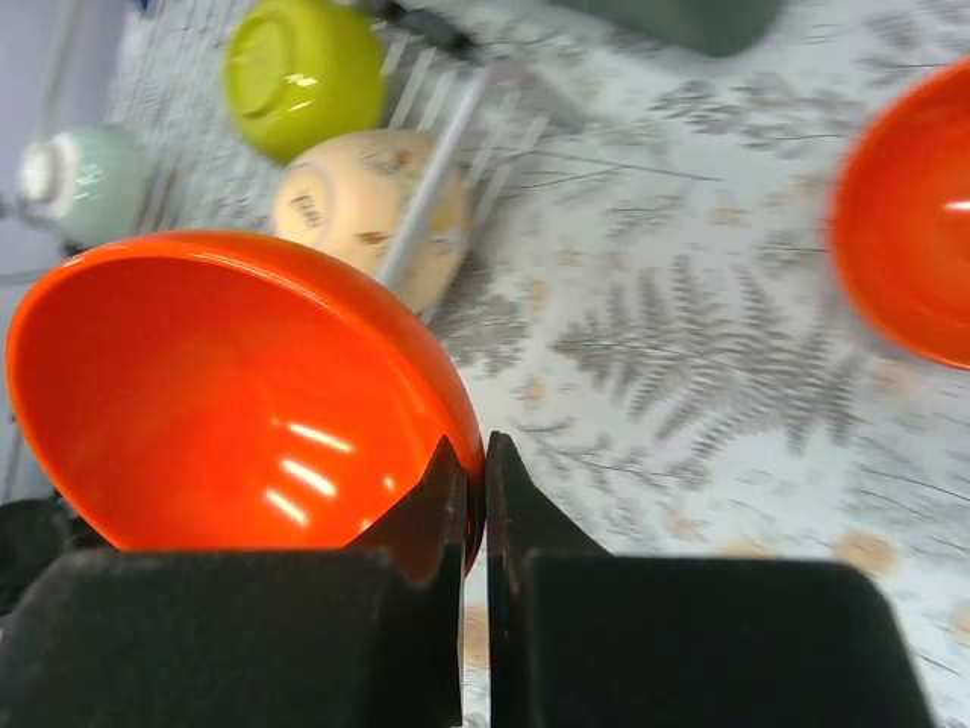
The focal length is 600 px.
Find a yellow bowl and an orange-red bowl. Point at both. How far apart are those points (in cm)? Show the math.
Yellow bowl: pixel (300, 75), depth: about 33.2 cm
Orange-red bowl: pixel (223, 390), depth: about 16.7 cm
Difference across the image: about 17.4 cm
Depth difference = 33.2 - 16.7 = 16.5 cm
Straight-line distance = sqrt(difference across the image^2 + depth difference^2) = sqrt(17.4^2 + 16.5^2) = 24.0 cm
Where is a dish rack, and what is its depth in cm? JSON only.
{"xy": [200, 193], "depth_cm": 53.0}
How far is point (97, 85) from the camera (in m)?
0.630
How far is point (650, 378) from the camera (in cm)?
31.9
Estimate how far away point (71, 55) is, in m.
0.604
